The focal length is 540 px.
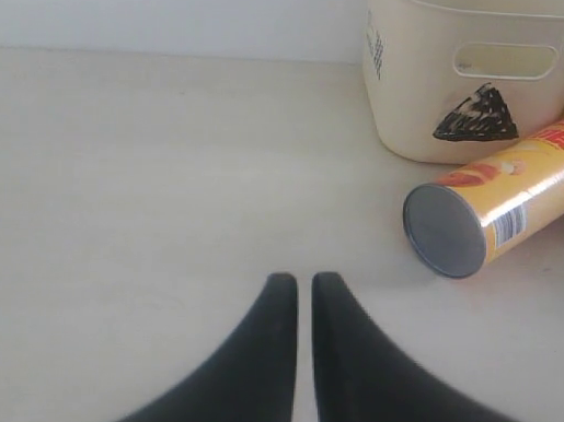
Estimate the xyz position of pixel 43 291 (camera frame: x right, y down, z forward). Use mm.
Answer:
(-148, 50, 348)

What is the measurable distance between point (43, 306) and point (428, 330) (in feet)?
0.773

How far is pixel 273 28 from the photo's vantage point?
0.626 metres

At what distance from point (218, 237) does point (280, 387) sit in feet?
1.065

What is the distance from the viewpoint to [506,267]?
1.257 feet

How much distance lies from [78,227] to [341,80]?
1.145 feet

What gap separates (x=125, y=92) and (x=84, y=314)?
0.976ft

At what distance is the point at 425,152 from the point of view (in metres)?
0.468

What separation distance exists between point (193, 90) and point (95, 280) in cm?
28.2

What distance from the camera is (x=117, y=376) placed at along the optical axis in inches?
11.95

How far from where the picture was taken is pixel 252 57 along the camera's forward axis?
649 millimetres

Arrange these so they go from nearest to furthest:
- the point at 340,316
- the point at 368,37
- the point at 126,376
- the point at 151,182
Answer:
1. the point at 340,316
2. the point at 126,376
3. the point at 151,182
4. the point at 368,37

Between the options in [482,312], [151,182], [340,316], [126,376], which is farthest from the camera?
[151,182]

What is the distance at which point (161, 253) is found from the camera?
0.379 metres

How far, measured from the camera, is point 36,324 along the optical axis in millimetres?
329

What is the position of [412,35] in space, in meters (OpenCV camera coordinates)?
(0.101, -0.136, 0.408)

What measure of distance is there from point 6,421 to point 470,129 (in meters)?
0.377

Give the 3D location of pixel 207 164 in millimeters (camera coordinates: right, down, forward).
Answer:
(-64, -40, 467)

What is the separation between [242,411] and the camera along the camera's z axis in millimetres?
64

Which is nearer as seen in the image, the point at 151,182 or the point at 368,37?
the point at 151,182

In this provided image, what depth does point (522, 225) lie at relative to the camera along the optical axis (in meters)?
0.343

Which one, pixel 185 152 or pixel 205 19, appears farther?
pixel 205 19
